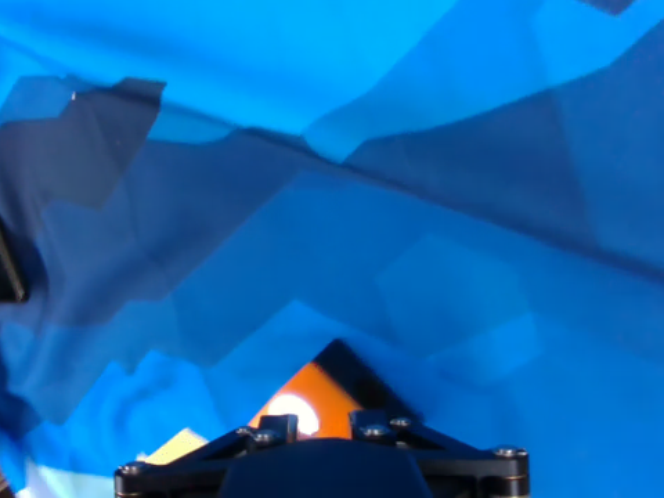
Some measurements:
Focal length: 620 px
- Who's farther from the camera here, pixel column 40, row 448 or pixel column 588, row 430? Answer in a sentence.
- As for pixel column 40, row 448 and pixel column 588, row 430, the farther away is pixel column 40, row 448.
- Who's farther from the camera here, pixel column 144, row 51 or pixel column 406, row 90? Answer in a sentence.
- As for pixel column 144, row 51 and pixel column 406, row 90, the farther away is pixel column 144, row 51.
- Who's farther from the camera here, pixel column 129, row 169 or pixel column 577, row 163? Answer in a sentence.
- As for pixel column 129, row 169 and pixel column 577, row 163, the farther away is pixel column 129, row 169.
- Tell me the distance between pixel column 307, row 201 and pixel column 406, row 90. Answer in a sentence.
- Measured in 3D, the distance from pixel column 307, row 201 to pixel column 406, row 90 is 86 mm.
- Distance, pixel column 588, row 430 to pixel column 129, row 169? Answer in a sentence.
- The segment joining pixel column 588, row 430 and pixel column 129, row 169 has a length of 308 mm.
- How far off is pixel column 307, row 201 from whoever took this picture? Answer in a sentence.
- The distance between the lens and pixel column 307, row 201 is 344 mm.
